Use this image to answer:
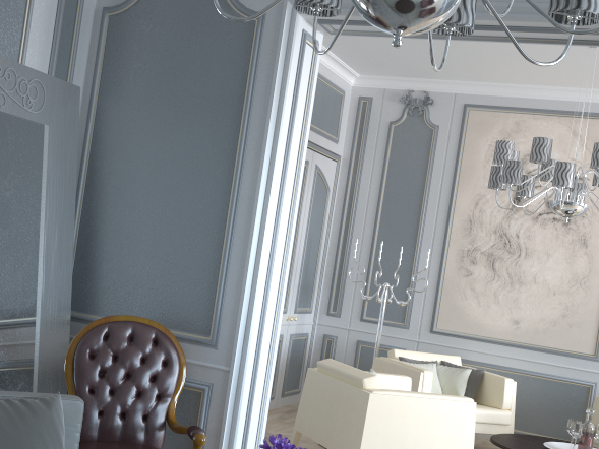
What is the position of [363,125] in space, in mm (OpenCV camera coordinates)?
(530, -818, 7539)

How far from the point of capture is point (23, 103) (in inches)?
146

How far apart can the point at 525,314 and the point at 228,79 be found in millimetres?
3860

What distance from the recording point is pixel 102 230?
4083 millimetres

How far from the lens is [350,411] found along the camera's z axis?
473 cm

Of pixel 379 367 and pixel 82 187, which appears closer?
pixel 82 187

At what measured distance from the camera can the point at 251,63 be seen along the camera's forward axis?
3.87 m

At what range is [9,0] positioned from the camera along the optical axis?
366 centimetres

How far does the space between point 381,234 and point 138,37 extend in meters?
3.69

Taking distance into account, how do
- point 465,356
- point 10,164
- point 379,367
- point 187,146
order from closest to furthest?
point 10,164 < point 187,146 < point 379,367 < point 465,356

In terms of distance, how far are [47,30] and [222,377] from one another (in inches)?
65.5

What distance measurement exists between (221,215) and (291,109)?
0.55 metres

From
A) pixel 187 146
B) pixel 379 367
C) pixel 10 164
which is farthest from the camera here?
pixel 379 367

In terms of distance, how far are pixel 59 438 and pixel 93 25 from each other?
234 centimetres

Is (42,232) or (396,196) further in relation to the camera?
(396,196)

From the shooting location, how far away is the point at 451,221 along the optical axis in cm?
719

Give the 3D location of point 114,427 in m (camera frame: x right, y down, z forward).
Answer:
(-0.75, 0.82, 3.59)

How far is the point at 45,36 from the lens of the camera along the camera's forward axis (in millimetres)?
3884

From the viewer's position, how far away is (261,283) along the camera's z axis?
382 cm

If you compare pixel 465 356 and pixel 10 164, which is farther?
pixel 465 356

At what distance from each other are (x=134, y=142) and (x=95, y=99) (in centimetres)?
30

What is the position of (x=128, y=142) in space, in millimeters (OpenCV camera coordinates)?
(-770, -368, 4072)

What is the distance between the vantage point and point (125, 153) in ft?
13.4
